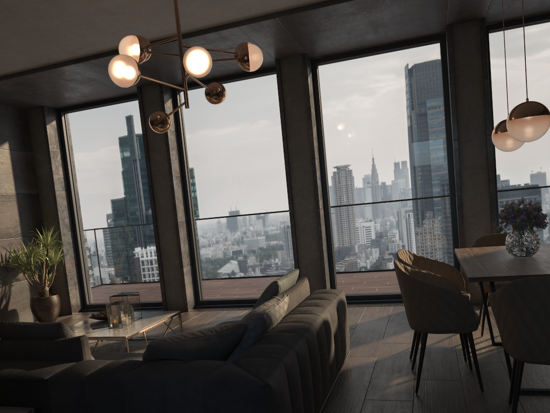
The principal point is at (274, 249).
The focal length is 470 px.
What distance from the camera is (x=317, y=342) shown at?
270cm

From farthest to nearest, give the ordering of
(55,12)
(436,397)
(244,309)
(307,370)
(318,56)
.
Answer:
1. (244,309)
2. (318,56)
3. (55,12)
4. (436,397)
5. (307,370)

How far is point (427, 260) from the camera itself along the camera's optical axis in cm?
396

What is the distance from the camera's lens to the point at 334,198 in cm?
588

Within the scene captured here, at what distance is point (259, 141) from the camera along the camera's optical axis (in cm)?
610

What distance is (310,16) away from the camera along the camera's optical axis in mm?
4431

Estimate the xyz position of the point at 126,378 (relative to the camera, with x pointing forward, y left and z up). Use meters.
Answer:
(2.13, 0.67, -0.58)

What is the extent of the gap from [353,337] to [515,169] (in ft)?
8.85

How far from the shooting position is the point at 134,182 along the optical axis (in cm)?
673

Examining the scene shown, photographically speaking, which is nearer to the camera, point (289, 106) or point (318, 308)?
point (318, 308)

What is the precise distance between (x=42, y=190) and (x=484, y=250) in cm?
600

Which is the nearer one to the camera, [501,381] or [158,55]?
[501,381]

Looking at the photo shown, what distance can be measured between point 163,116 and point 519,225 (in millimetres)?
2923

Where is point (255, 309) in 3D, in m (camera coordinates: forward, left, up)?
(2.64, 0.11, -0.33)

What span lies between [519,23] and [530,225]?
309cm

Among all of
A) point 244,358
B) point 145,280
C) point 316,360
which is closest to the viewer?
point 244,358

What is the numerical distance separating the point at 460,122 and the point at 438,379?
306 centimetres

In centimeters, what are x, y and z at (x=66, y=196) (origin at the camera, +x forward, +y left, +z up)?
(700, 308, 79)

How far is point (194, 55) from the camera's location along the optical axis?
3.01 m

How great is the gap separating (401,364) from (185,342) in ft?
6.39

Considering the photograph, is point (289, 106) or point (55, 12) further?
point (289, 106)

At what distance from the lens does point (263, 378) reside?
1.96m

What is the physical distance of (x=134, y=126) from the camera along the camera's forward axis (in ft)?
21.7
